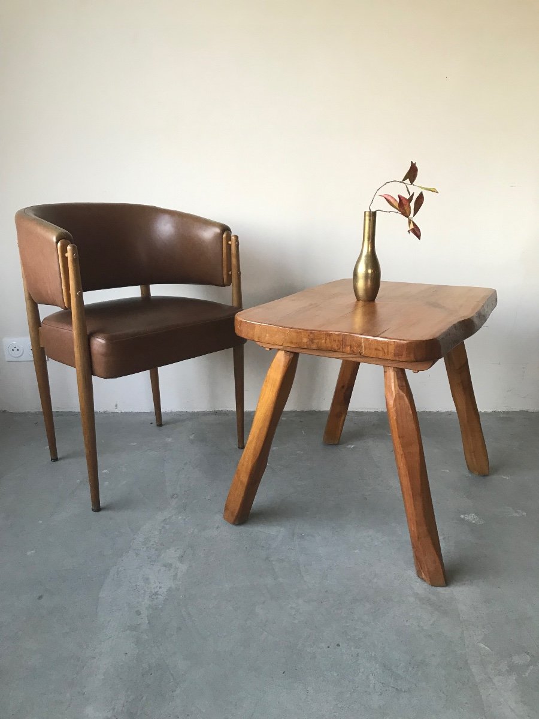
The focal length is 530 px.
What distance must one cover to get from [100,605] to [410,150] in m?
1.60

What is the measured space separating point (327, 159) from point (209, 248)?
1.75 feet

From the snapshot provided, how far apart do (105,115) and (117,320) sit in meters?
0.82

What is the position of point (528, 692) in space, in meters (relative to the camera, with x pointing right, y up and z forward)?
(0.41, -0.53, 0.84)

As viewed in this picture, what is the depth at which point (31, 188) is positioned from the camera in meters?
1.82

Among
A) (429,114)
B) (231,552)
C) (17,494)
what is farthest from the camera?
(429,114)

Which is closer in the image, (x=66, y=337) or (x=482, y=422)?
(x=66, y=337)

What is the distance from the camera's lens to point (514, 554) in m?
1.17

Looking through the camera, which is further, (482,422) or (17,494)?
(482,422)

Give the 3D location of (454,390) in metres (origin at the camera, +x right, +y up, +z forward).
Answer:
(0.51, -0.08, 1.45)

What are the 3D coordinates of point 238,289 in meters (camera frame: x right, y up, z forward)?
(-0.10, 0.22, 1.63)

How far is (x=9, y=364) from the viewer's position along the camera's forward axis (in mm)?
1994

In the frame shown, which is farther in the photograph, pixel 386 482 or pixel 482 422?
pixel 482 422

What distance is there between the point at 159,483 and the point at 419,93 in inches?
57.9

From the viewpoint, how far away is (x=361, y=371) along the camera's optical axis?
1.98 metres

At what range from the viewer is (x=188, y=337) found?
1429 millimetres

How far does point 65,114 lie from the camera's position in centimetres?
177

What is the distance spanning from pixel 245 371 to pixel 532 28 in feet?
4.77

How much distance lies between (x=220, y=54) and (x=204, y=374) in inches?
42.5

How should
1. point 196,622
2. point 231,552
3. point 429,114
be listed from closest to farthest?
1. point 196,622
2. point 231,552
3. point 429,114

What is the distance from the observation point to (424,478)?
1071 mm

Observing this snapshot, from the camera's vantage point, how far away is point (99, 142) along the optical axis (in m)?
1.79

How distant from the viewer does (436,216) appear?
1.83m
